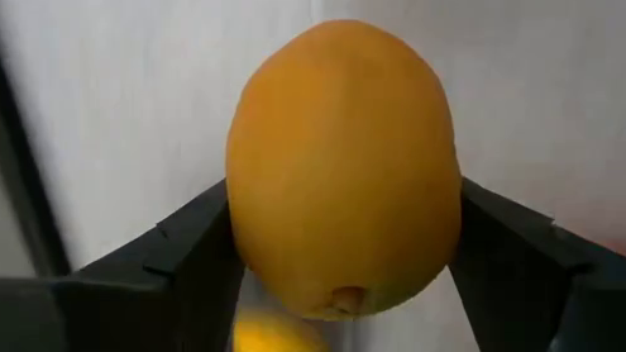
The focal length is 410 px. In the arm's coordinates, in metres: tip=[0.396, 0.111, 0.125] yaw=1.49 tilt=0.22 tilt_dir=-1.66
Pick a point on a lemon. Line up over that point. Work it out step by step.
Lemon: pixel (343, 170)
Going straight down, the gripper lands at: (343, 200)
Gap right in the picture ≈ 0.003 m
Gap up in the picture ≈ 0.021 m
Picture right, in the arm's axes = (cos(yaw), sin(yaw)) = (cos(1.49), sin(1.49)) = (0.081, 0.997)
Picture up, in the arm's axes = (-sin(yaw), cos(yaw)) = (-0.997, 0.081)
Move = gap right * picture right + gap up * picture up = 0.003 * (0.081, 0.997) + 0.021 * (-0.997, 0.081) = (-0.021, 0.005) m
Goal = tip + move = (0.396, 0.111) + (-0.021, 0.005) = (0.375, 0.116) m
Distance to move = sqrt((-0.021)^2 + 0.005^2) = 0.022 m
Lined up to begin with (within 0.02 m)? 0.022 >= 0.02, so no
